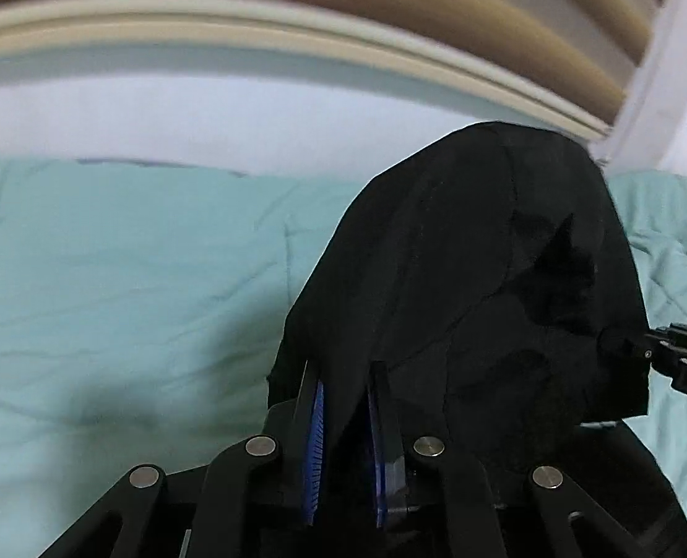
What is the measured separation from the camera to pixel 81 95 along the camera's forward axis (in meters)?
0.397

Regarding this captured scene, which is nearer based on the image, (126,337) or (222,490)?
(222,490)

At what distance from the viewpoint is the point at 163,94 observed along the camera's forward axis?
1.480 ft

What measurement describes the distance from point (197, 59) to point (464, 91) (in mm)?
462

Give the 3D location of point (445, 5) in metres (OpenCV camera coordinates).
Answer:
(0.152, -0.408, 0.453)

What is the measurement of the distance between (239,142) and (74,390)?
423 mm

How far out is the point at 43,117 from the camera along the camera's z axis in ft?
1.269

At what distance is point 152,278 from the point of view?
0.374 meters

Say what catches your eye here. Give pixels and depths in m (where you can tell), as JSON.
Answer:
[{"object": "pale green quilt", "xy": [77, 296], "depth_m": 0.328}, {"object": "large black garment", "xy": [481, 283]}]

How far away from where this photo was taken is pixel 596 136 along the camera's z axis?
31.71 inches

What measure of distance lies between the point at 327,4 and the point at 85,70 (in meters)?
0.342

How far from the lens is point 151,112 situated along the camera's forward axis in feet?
1.513

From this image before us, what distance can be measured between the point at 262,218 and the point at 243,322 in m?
0.156

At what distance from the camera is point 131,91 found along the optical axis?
428mm

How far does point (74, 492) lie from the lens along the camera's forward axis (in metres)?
0.201

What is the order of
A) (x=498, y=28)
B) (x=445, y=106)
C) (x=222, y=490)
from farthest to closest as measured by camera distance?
(x=445, y=106)
(x=498, y=28)
(x=222, y=490)

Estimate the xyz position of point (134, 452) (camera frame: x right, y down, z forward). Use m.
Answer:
(-0.165, 0.138, 0.249)
